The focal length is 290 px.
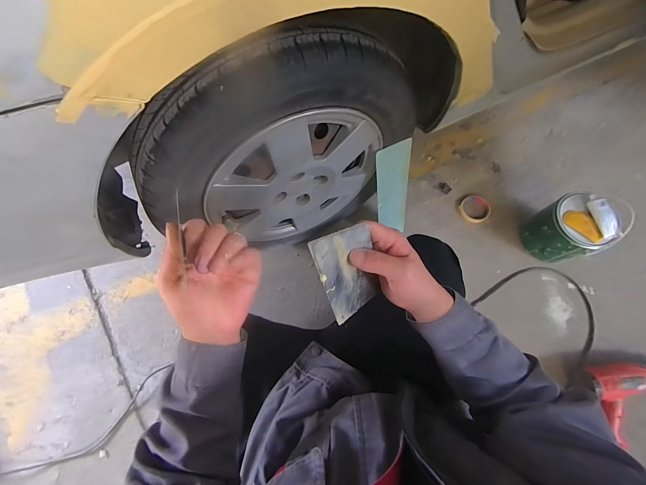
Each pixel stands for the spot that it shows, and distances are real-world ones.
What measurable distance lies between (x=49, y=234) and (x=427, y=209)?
3.079 feet

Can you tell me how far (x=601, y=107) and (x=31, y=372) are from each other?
6.653ft

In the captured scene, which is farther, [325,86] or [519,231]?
[519,231]

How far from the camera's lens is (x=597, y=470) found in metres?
0.254

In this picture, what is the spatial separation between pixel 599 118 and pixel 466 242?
72.5 cm

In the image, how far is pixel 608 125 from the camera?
1025 mm

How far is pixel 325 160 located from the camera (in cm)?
57.3

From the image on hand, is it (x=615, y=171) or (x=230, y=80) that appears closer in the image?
(x=230, y=80)

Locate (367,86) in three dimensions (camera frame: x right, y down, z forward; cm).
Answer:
(7.0, -24.7, 45.5)

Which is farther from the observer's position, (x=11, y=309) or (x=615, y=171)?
(x=615, y=171)

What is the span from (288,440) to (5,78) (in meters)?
0.537

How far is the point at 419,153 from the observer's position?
1.008m

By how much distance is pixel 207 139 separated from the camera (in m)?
0.417

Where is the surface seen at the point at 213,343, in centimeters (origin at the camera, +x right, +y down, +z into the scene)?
(-11.8, 10.9, 31.1)

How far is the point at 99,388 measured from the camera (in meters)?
0.812

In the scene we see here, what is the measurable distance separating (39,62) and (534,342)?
1.105 meters

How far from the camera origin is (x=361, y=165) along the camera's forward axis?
696 millimetres

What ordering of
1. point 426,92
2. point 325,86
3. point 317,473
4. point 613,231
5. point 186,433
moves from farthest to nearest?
point 613,231 → point 426,92 → point 325,86 → point 186,433 → point 317,473

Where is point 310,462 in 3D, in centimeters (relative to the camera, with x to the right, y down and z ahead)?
(-1.2, 21.2, 27.8)

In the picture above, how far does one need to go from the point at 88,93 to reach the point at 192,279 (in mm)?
197

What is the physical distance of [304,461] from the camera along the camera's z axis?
0.282 m

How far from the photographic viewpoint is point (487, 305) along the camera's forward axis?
2.821 feet

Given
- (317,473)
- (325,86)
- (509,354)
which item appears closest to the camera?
(317,473)
